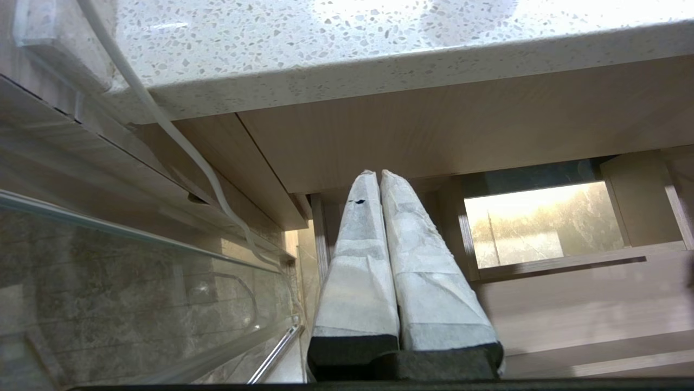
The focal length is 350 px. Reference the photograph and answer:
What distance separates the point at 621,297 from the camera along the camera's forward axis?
2.429 feet

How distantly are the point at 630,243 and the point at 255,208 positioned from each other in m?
0.787

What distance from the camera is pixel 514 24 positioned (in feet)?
0.697

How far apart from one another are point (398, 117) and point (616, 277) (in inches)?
28.22

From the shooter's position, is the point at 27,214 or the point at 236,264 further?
the point at 236,264

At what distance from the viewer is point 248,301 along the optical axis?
58.4 cm

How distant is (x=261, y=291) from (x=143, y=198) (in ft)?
1.314

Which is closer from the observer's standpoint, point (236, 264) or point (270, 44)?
point (270, 44)

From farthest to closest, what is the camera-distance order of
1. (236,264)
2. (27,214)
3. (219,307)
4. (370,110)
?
(236,264), (219,307), (370,110), (27,214)

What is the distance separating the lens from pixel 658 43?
234 millimetres

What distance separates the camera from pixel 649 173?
0.692m

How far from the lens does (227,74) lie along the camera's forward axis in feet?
0.674

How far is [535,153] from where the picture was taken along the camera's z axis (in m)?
0.507

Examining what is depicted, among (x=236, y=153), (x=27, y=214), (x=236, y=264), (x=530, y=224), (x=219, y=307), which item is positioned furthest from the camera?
(x=530, y=224)

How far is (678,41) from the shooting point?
23.6cm

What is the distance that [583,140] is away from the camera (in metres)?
0.473

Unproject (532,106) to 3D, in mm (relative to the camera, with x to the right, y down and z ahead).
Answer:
(185, -95, 347)

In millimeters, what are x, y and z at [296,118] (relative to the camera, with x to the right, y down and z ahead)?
(-43, -74, 310)

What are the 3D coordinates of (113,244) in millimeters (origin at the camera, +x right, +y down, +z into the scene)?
(-180, 32, 274)

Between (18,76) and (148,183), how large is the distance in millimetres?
137

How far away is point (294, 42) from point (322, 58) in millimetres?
20

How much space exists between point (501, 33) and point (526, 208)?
94.6cm
